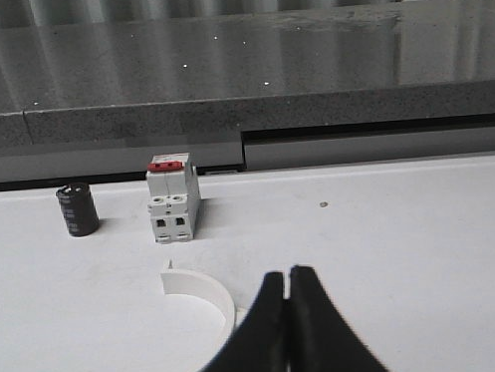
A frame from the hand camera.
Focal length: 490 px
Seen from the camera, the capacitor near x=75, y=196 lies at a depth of 18.6 inches.
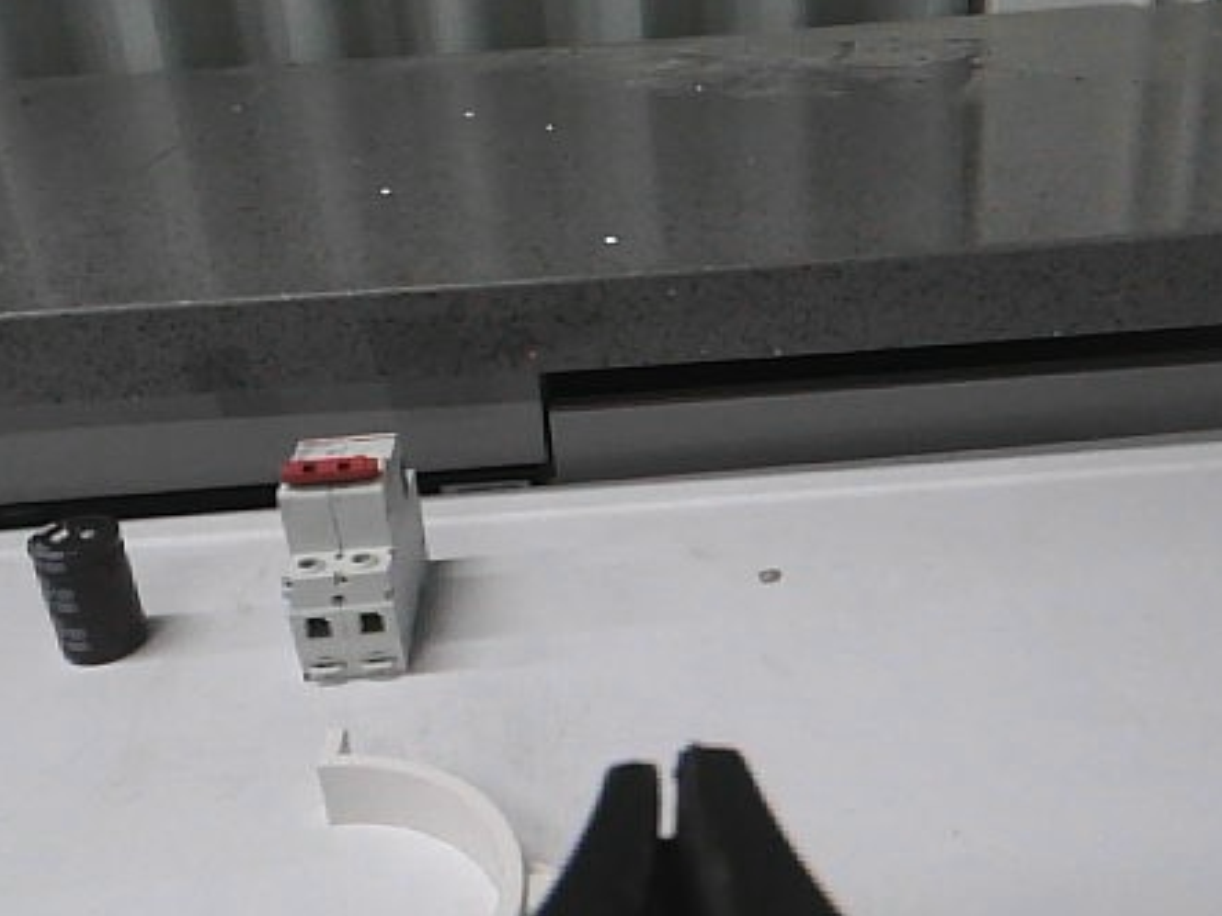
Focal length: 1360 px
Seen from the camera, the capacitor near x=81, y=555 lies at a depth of 18.6 inches.
